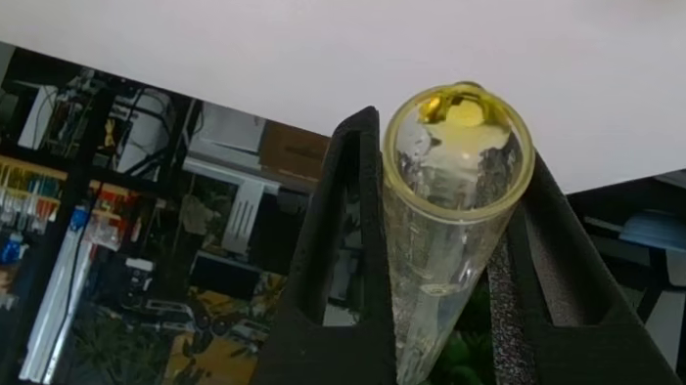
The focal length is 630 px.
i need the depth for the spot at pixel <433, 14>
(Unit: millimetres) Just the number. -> 250
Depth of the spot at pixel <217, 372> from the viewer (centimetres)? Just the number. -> 288.2
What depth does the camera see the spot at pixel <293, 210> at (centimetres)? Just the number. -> 294.9
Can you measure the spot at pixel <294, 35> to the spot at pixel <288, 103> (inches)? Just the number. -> 5.0
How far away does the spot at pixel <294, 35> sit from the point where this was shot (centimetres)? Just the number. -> 31.6
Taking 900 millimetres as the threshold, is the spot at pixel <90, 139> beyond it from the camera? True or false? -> true
